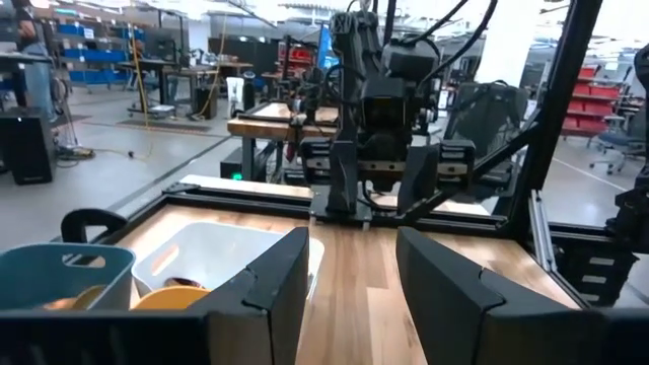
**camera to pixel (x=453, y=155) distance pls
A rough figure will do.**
Approx. 34 centimetres.

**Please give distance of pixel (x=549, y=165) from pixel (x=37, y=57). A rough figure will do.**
Approx. 431 centimetres.

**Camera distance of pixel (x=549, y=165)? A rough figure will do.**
Approx. 62 centimetres.

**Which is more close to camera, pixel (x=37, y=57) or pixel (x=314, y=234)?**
Pixel (x=314, y=234).

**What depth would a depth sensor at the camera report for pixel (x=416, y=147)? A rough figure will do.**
Approx. 32 centimetres.

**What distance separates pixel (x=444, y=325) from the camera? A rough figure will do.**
Approx. 7 centimetres.

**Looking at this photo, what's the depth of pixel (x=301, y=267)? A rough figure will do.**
Approx. 8 centimetres.

